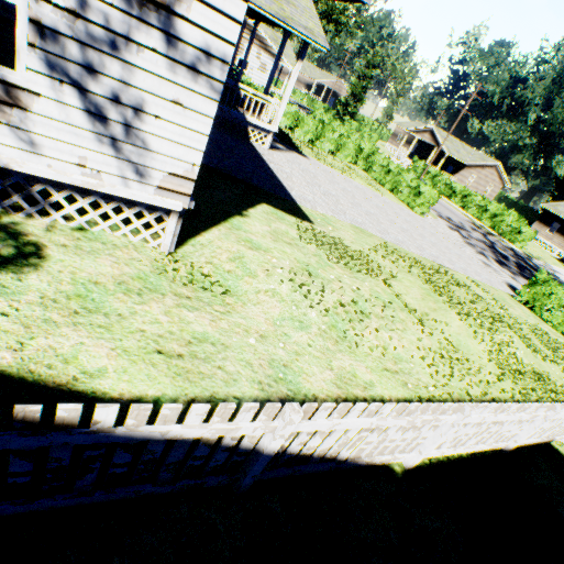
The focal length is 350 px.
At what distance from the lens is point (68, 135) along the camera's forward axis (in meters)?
4.69

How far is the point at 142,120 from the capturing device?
190 inches

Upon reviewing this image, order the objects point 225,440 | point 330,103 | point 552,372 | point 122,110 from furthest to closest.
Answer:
point 330,103 > point 552,372 > point 122,110 > point 225,440

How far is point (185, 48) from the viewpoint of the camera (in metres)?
4.51

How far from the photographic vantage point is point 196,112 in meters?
4.96

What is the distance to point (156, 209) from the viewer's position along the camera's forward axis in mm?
5700

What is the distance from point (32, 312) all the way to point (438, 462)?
5514 mm

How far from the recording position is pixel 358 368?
5.92 metres

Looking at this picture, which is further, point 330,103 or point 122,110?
point 330,103

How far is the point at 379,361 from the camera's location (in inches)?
253

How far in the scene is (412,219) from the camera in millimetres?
22686

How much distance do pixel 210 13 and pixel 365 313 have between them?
5.27m

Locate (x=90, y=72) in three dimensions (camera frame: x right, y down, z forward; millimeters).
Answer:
(-2238, -2457, 4374)

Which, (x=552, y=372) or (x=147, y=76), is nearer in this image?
(x=147, y=76)

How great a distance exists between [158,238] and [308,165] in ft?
44.3

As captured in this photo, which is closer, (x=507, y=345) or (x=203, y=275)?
(x=203, y=275)

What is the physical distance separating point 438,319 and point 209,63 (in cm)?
736

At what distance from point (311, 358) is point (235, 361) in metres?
1.42

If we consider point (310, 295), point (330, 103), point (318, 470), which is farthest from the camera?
point (330, 103)

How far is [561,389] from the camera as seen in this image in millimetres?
9432

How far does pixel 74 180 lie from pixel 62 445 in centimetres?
387

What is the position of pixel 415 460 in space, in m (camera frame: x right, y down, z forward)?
(1.72, 2.30, 4.35)

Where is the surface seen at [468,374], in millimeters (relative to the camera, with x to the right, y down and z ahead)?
(4102, 2031, 7440)
